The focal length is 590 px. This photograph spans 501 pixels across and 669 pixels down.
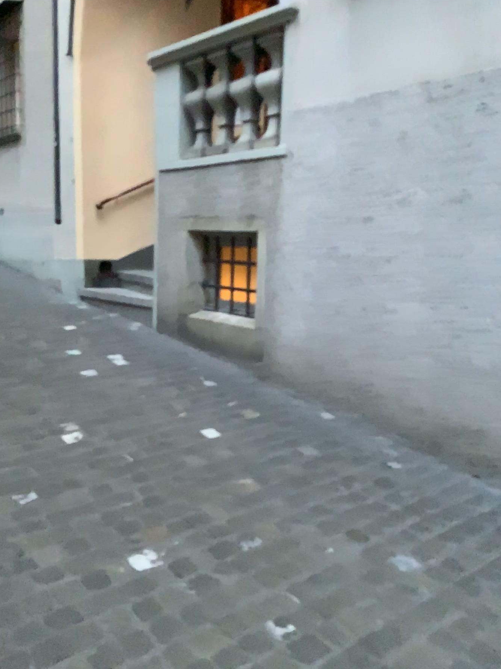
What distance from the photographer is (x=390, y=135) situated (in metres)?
3.32

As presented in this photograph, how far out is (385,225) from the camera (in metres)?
3.40

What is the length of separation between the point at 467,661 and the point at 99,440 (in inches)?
77.4

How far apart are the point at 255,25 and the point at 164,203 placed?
5.14 ft

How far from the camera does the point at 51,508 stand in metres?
2.43

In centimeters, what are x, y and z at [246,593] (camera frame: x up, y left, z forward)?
(-89, 1, 204)

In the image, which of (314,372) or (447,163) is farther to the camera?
(314,372)

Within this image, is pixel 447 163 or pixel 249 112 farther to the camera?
pixel 249 112

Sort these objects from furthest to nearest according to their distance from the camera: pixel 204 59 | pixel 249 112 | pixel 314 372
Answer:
pixel 204 59 → pixel 249 112 → pixel 314 372

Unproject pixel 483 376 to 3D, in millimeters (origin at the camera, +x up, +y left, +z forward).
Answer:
(-212, -1198, 3028)

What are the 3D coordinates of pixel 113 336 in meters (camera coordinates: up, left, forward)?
(-0.01, 1.14, 4.93)

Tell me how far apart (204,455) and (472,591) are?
1405mm

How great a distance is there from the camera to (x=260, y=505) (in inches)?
103

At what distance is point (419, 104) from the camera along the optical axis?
10.4ft

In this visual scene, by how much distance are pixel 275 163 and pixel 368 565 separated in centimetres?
270

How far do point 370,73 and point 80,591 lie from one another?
9.93 ft

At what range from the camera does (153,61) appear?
4828 mm

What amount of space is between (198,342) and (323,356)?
1.32 m

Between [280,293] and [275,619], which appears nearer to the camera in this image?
[275,619]

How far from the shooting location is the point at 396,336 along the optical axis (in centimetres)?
341

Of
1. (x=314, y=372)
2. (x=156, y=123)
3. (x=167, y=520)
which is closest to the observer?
(x=167, y=520)

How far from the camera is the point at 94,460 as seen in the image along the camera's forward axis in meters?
2.86

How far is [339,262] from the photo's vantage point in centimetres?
366
